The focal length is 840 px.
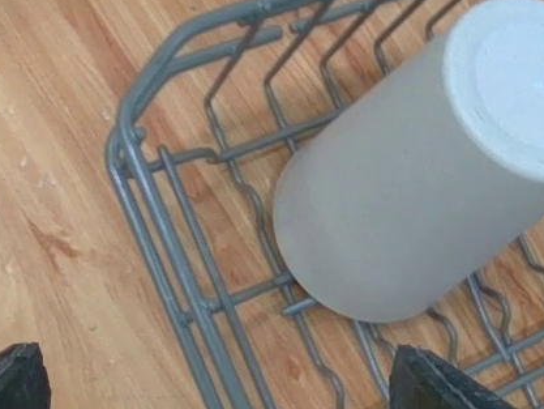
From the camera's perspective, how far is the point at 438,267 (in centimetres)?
29.8

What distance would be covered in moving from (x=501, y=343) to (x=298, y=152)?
0.419 ft

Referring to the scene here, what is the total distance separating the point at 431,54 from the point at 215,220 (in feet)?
0.44

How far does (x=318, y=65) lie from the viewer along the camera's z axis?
383 millimetres

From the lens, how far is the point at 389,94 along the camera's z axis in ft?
0.90

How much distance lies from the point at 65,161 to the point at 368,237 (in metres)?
0.13

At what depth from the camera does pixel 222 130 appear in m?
0.37

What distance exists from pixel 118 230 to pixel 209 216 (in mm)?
40

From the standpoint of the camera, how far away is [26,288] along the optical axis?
0.33 meters

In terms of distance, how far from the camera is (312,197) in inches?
12.61

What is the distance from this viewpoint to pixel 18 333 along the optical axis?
32.4 cm

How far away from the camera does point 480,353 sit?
0.38 meters

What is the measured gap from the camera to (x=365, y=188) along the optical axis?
0.29 metres

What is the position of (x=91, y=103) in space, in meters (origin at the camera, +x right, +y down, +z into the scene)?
(-0.076, -0.042, 0.356)

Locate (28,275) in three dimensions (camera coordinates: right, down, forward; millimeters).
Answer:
(-98, 28, 331)

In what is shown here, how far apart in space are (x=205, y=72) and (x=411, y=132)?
140 millimetres

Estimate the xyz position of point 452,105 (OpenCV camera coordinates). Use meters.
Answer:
(0.050, -0.027, 0.243)
